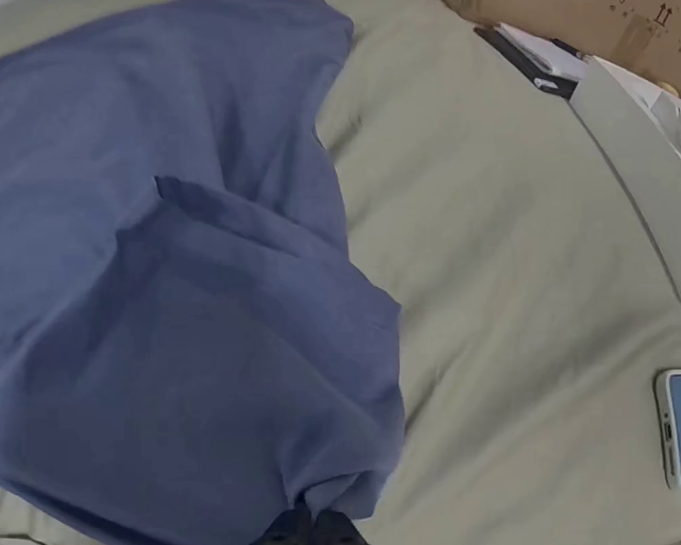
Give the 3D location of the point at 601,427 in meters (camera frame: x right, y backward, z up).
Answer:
(0.137, -0.161, -0.072)

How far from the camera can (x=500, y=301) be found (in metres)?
0.19

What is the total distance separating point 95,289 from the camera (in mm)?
166

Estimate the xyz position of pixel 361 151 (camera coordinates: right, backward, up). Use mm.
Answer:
(14, -247, 79)

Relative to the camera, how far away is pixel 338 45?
1.071ft

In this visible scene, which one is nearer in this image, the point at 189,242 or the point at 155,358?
the point at 155,358

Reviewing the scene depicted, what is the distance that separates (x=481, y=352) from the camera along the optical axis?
17.5cm

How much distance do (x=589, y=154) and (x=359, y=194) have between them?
0.24m

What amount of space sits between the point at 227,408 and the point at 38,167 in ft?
0.72

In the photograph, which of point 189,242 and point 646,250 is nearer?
point 189,242

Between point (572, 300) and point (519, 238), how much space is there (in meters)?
0.05

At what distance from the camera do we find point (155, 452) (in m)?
0.13

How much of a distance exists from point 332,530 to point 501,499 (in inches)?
3.83

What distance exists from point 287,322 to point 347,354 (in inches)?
1.16

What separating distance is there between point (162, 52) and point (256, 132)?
15.4 cm

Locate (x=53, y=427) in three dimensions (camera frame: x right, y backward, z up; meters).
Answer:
(-0.125, -0.128, -0.062)

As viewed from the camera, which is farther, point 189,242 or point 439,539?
point 189,242

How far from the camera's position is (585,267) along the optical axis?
21.9cm

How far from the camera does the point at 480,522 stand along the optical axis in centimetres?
13.3

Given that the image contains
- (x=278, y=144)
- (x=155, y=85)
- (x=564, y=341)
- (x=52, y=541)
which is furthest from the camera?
(x=155, y=85)

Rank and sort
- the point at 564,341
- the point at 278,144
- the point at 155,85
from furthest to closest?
the point at 155,85 → the point at 278,144 → the point at 564,341

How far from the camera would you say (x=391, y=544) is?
0.12m

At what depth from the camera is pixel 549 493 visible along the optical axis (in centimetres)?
14.2
